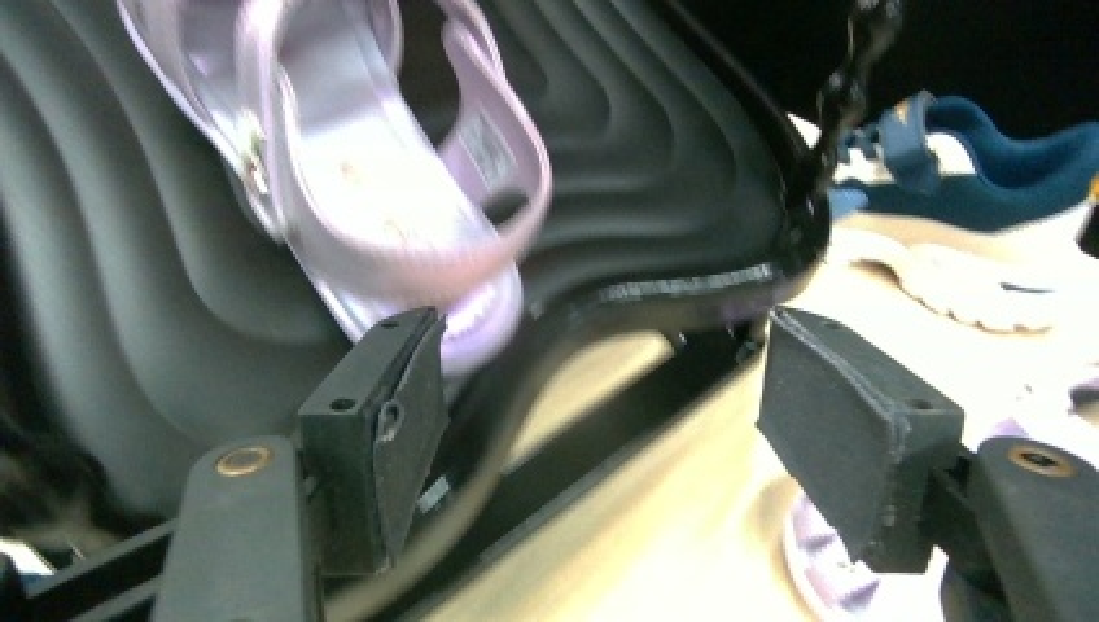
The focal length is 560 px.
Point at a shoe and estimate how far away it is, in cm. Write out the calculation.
Position in the image: (962, 200)
Edge pixels: (950, 314), (986, 115)
Size in the image = √((986 - 950)² + (314 - 115)²) = 202 px
Physical size ≈ 12.0 cm
Distance from the camera = focal length × physical size / size in the image = 560 × 12.0 / 202 = 33.3 cm
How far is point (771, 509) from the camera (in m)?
0.25
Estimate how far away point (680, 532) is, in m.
0.24
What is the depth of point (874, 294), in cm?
34.1
